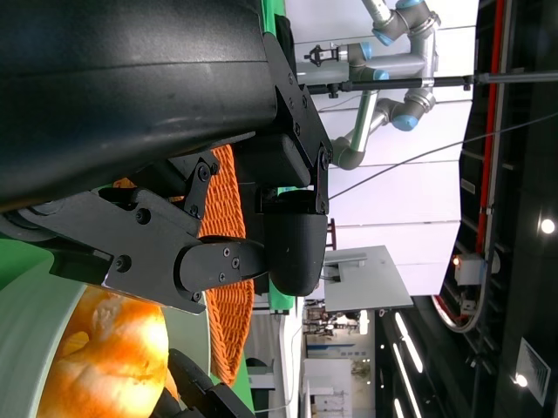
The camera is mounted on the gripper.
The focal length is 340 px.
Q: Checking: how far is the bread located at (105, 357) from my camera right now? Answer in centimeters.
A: ~15.7 centimeters
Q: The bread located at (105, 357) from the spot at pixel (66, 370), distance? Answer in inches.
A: ~0.6 inches
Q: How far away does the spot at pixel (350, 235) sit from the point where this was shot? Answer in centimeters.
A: ~228.7 centimeters
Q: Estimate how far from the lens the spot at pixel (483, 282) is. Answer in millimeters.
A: ~4775 millimeters
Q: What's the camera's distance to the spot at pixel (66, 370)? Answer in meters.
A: ~0.151 meters
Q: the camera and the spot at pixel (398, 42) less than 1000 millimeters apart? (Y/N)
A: N
